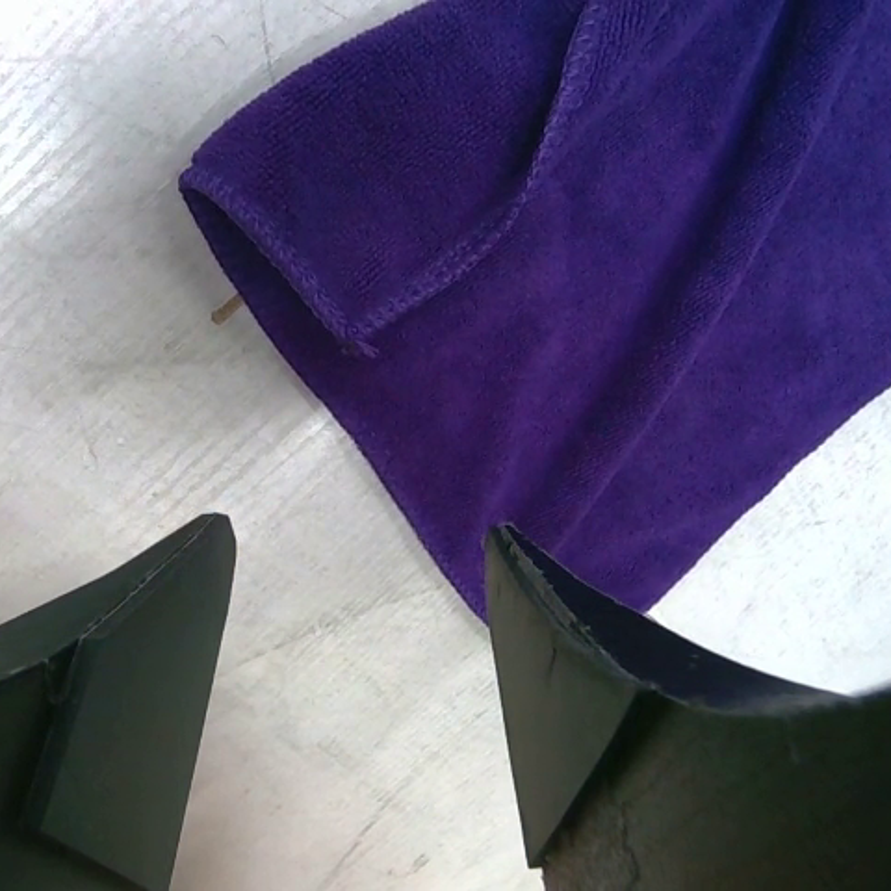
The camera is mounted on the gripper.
Is the dark purple towel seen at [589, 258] to your left, gripper-wise? (Y/N)
=> N.
Could you estimate how far the dark purple towel is from the camera in centimetres?
=> 20.3
